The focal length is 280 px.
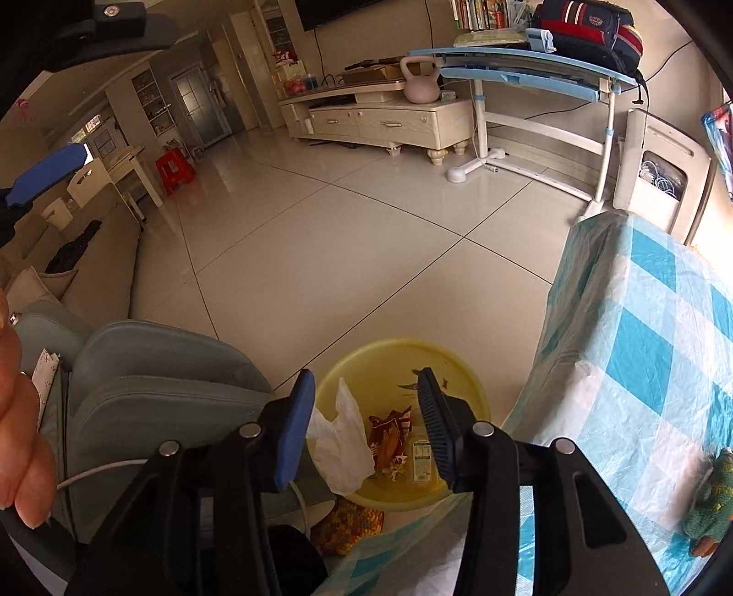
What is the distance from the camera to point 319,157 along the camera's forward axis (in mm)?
1644

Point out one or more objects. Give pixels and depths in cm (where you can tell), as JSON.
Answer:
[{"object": "yellow bin", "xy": [454, 367], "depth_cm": 34.9}, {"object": "white tissue", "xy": [341, 440]}]

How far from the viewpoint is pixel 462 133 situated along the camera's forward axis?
1111mm

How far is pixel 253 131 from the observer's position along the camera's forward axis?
3.37 meters

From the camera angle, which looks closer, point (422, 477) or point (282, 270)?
point (422, 477)

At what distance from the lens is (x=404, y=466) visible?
427mm

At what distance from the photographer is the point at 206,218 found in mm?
1501

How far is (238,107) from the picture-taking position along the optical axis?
3.23m

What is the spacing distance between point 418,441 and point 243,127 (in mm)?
5145

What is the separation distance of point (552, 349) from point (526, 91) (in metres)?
1.27

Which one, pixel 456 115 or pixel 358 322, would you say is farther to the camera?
pixel 456 115

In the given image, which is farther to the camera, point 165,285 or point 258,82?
point 258,82

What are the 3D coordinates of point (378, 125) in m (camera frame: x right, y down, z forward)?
(0.065, -0.968, 1.278)

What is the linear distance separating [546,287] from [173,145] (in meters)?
5.14

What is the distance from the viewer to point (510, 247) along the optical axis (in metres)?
0.77

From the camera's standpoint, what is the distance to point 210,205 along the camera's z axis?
65.05 inches

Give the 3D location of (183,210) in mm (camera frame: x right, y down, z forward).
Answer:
(-1458, -770, 1809)

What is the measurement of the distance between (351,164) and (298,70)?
1472 millimetres
